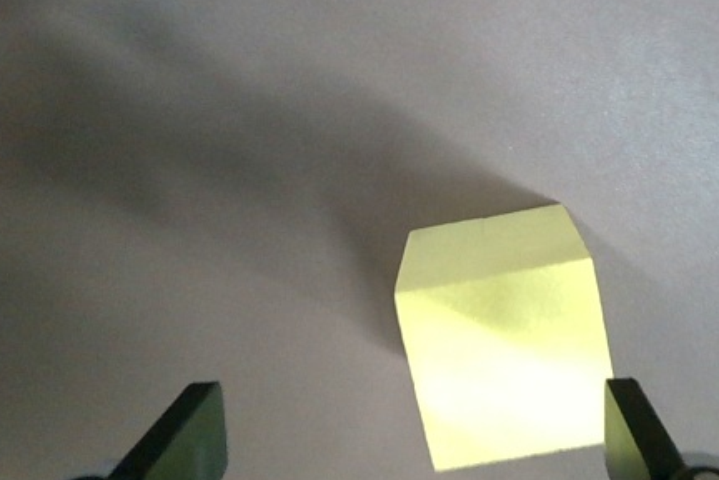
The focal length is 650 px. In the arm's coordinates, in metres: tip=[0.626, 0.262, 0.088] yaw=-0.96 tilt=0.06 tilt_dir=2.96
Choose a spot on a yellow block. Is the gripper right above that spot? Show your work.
Yellow block: pixel (503, 354)
Where the gripper would land: (425, 338)
Offset right in the picture ~ 0.024 m
Offset up in the picture ~ -0.004 m
Picture right, in the arm's axes = (cos(yaw), sin(yaw)) = (cos(-0.96), sin(-0.96)) = (0.574, -0.819)
Picture up, in the arm's axes = (-sin(yaw), cos(yaw)) = (0.819, 0.574)
Move = offset right * picture right + offset up * picture up = 0.024 * (0.574, -0.819) + (-0.004) * (0.819, 0.574) = (0.011, -0.022) m
New position = tip + move = (0.626, 0.262) + (0.011, -0.022) = (0.637, 0.240) m
Length of the move = sqrt(0.011**2 + (-0.022)**2) = 0.025 m
Lined up (within 0.02 m)? 0.025 >= 0.02, so no
